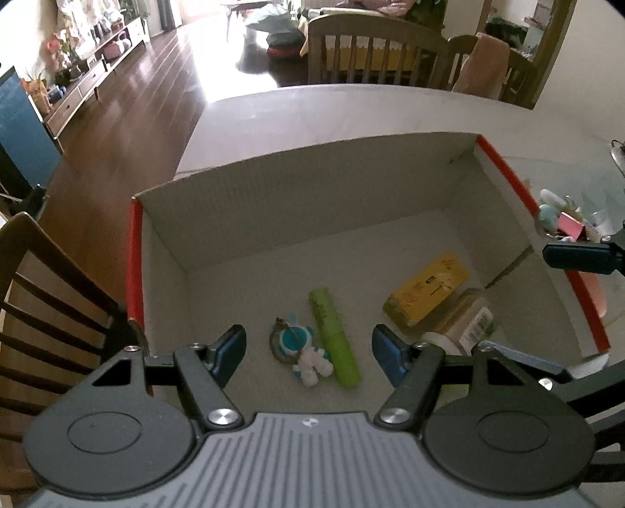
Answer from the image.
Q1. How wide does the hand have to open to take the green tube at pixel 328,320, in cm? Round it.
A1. 2 cm

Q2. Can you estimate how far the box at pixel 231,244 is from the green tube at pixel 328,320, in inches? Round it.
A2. 4 in

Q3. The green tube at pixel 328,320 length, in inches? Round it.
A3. 3 in

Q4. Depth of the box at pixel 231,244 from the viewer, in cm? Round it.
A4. 25 cm

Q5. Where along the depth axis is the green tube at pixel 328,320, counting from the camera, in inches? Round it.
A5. 9 in

